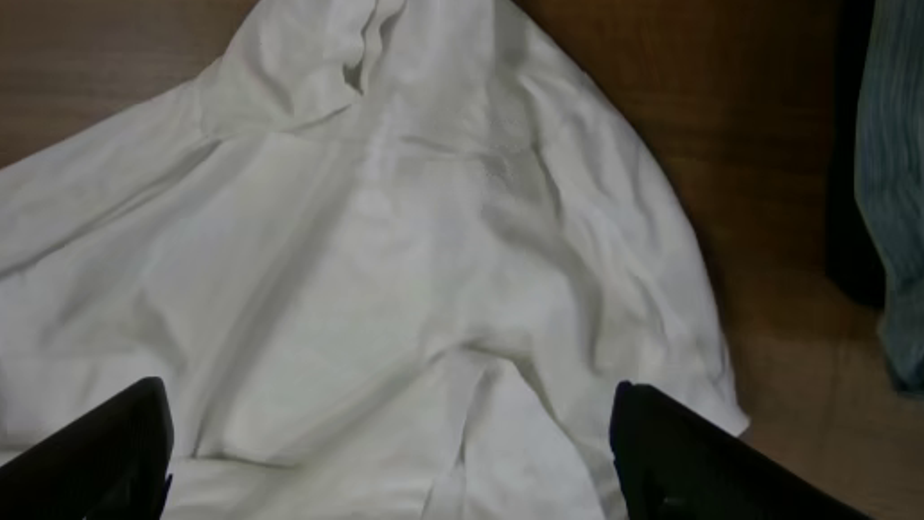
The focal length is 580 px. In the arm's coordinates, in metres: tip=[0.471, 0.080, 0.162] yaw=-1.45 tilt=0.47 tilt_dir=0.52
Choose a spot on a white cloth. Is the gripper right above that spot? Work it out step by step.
White cloth: pixel (359, 239)
Where the gripper would land: (480, 274)
Offset right in the image ~ -0.057 m
Offset up in the image ~ 0.015 m
Image right, in the arm's axes = (cos(yaw), sin(yaw)) = (cos(-1.45), sin(-1.45)) = (0.121, -0.993)
Image up, in the arm's axes = (-sin(yaw), cos(yaw)) = (0.993, 0.121)
Move = offset right * image right + offset up * image up = -0.057 * (0.121, -0.993) + 0.015 * (0.993, 0.121) = (0.008, 0.058) m
New position = tip + move = (0.471, 0.080) + (0.008, 0.058) = (0.479, 0.138) m
Distance to move = sqrt(0.008**2 + 0.058**2) = 0.059 m
Lined up (within 0.02 m)? 0.059 >= 0.02, so no
